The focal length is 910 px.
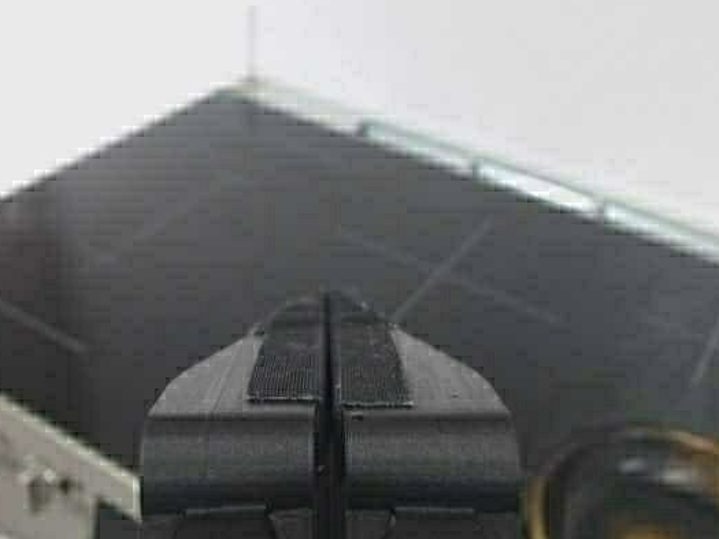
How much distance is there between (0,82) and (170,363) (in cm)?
47.9

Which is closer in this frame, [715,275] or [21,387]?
[21,387]

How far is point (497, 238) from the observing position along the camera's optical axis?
0.92 m

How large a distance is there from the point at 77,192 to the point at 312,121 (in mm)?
308

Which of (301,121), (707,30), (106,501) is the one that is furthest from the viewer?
(301,121)

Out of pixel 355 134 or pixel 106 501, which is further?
pixel 355 134

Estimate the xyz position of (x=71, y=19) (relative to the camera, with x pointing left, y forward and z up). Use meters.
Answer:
(0.338, 1.073, 0.295)

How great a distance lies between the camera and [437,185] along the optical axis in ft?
3.28

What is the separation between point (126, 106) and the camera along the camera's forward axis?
1.14m

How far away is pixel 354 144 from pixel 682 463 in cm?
53.4

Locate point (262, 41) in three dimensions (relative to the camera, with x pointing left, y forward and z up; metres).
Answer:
(0.113, 1.061, 0.265)

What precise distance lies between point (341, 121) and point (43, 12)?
0.36 m

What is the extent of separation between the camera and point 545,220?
3.152ft

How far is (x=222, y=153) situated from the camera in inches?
39.63

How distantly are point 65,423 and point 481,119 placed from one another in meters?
0.55

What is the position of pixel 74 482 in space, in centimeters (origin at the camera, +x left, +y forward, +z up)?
(20.4, 64.6, -15.2)

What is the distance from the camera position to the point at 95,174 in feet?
3.10

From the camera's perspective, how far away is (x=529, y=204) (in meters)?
0.99

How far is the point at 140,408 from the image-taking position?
673 mm

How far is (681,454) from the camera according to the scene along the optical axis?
68.2 cm

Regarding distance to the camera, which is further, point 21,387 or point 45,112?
point 45,112

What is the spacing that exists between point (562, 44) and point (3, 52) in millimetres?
599

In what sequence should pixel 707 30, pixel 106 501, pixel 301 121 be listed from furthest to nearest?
pixel 301 121, pixel 707 30, pixel 106 501
